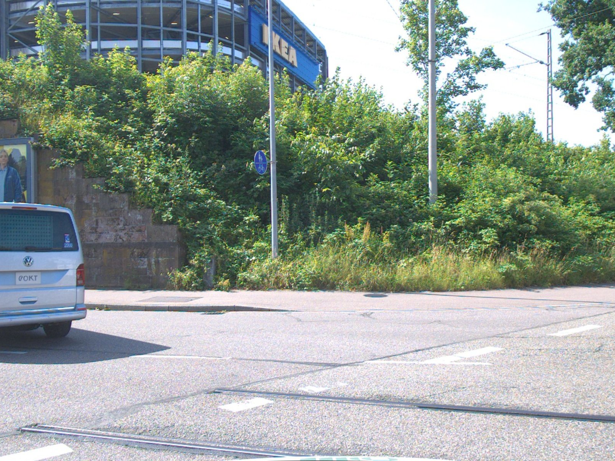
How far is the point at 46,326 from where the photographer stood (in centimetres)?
822

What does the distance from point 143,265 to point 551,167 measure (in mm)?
20801

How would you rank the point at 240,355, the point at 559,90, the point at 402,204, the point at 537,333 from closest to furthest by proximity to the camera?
the point at 240,355, the point at 537,333, the point at 402,204, the point at 559,90

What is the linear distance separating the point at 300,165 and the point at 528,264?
23.9 feet

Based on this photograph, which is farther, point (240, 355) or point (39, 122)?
point (39, 122)

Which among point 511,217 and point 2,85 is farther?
point 2,85

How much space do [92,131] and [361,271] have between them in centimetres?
983

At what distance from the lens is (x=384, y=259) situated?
17203mm

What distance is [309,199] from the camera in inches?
721

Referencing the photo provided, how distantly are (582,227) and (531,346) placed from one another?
47.4 feet

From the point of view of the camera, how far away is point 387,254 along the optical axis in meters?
17.6

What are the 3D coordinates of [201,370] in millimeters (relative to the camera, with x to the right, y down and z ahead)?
(-1192, 1499, 7008)

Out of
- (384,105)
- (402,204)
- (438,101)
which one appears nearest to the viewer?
(402,204)

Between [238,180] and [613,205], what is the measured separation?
16.3 m

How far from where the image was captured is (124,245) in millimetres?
17346

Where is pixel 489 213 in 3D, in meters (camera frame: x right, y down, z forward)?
(5.60, -0.52, 19.05)

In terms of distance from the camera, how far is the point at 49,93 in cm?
2113

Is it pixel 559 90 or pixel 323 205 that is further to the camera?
pixel 559 90

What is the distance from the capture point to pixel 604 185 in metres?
25.7

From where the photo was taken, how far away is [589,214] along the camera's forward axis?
23168 millimetres

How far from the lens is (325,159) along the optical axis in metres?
18.7

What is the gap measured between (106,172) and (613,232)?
57.5 feet

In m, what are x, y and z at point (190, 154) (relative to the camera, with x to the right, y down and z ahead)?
(-3.73, -2.31, 19.86)
